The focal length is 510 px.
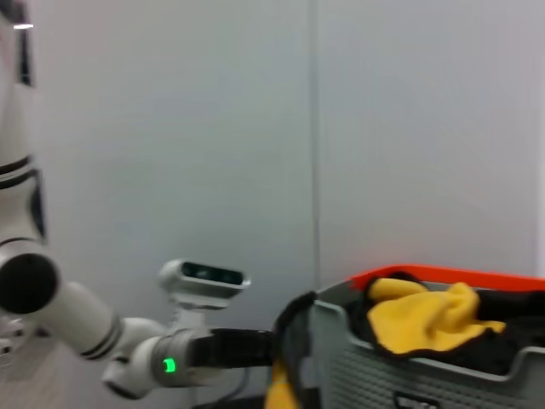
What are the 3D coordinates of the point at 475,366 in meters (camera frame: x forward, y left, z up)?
(0.533, -0.202, -0.165)

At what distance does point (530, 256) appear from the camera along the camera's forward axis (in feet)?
2.922

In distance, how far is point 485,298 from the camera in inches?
28.21

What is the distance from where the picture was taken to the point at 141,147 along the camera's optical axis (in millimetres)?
753

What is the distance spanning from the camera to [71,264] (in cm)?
75.9

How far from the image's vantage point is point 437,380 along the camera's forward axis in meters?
0.548

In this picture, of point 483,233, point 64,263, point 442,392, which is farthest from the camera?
point 483,233

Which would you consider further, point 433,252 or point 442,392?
point 433,252

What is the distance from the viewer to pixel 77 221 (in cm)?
75.3

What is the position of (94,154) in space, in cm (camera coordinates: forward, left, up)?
(74.4, 26.3, 7.4)

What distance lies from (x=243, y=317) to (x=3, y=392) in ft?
8.369

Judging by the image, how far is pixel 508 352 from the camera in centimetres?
54.7

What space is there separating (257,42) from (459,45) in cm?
31.7

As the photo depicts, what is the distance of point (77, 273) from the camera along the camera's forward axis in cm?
76.3

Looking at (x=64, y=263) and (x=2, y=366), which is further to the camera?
(x=2, y=366)

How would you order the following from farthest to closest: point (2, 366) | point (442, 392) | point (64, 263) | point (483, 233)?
point (2, 366)
point (483, 233)
point (64, 263)
point (442, 392)

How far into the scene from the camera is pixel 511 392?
0.498 meters

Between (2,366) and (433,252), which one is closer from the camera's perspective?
(433,252)

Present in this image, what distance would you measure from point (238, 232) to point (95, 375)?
30.6 centimetres

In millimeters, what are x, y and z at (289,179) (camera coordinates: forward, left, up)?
(797, -18, 42)

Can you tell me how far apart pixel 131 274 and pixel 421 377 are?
439mm

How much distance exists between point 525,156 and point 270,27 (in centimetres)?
46.7

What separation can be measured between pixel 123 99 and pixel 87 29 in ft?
0.339
